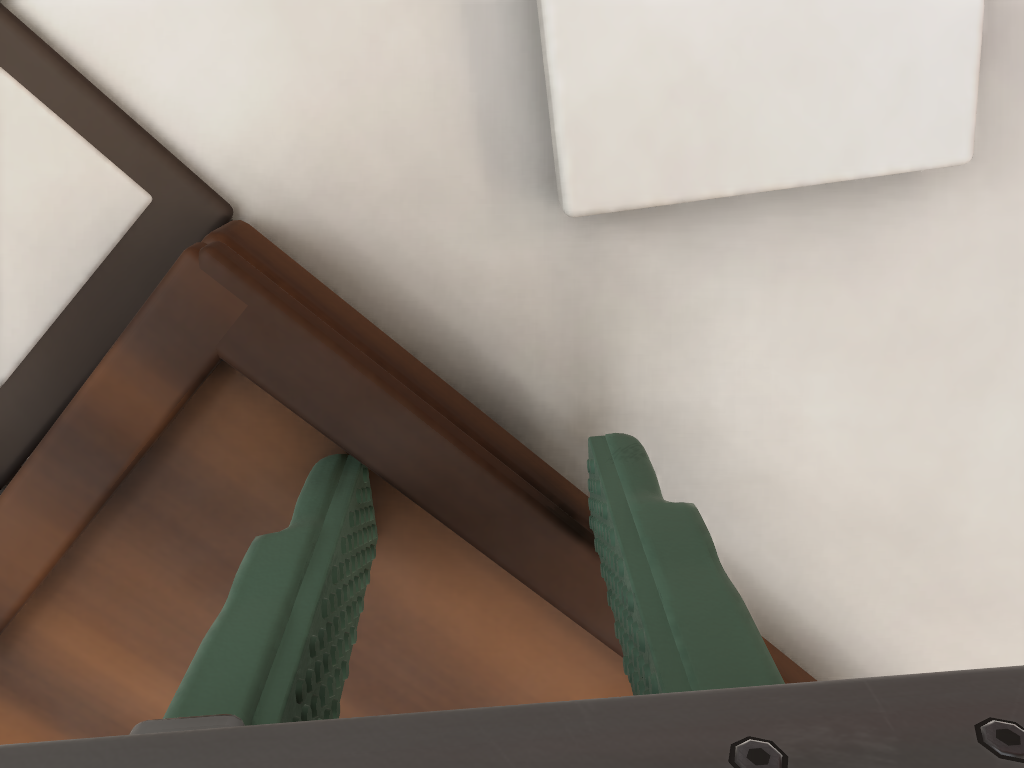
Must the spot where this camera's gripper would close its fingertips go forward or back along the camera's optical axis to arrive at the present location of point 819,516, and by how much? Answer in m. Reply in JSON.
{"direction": "forward", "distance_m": 0.025}

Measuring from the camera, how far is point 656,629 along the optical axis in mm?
102

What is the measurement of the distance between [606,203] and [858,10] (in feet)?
0.17

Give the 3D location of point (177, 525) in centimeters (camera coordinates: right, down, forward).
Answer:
(-6.9, 2.9, 16.4)

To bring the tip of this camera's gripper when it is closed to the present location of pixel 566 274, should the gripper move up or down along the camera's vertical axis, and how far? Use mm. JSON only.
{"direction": "up", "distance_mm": 44}

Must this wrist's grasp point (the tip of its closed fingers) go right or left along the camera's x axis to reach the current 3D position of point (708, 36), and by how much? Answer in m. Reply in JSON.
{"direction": "right", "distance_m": 0.040}

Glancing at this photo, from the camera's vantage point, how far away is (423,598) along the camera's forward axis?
0.17 meters

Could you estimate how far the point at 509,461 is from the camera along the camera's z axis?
0.16 m

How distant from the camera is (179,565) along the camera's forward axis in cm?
16.8

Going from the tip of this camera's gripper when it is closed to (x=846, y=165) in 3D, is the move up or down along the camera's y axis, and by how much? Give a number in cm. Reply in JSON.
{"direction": "up", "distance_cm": 6.0}

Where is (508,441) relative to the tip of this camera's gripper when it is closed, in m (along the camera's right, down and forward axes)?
(0.006, -0.009, 0.008)

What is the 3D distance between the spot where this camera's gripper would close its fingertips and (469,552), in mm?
15

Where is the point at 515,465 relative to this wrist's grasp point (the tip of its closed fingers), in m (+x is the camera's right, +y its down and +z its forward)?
(0.007, -0.004, 0.001)

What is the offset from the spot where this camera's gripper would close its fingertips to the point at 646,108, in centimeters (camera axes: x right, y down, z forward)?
(3.0, -6.9, -2.2)

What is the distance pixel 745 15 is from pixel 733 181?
0.090ft

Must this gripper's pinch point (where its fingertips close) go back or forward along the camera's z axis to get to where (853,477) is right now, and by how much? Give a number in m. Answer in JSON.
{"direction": "forward", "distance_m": 0.022}

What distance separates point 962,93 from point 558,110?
7.1cm

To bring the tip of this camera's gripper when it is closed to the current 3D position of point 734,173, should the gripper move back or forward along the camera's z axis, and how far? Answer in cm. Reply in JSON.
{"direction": "back", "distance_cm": 1.8}

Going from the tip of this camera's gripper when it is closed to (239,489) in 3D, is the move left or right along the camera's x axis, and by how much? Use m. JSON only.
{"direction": "left", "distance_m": 0.049}

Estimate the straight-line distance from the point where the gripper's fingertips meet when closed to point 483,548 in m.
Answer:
0.01
